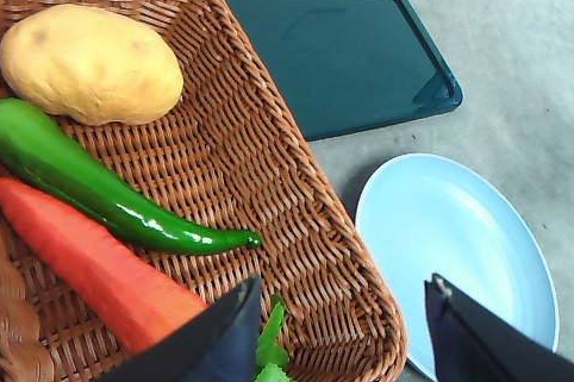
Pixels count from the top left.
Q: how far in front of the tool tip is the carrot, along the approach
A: 0.120 m or so.
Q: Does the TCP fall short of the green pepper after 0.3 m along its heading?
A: no
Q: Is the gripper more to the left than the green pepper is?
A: no
